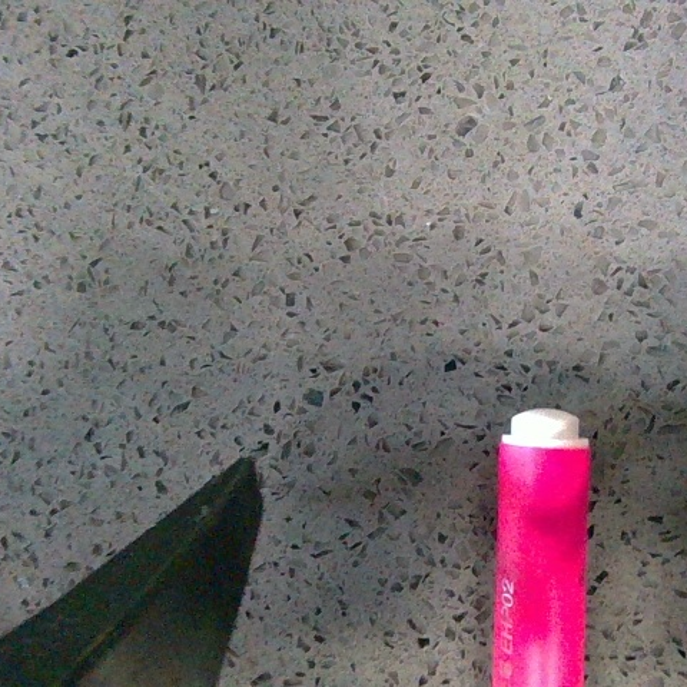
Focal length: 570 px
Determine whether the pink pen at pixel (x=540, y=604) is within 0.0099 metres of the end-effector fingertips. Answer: No.
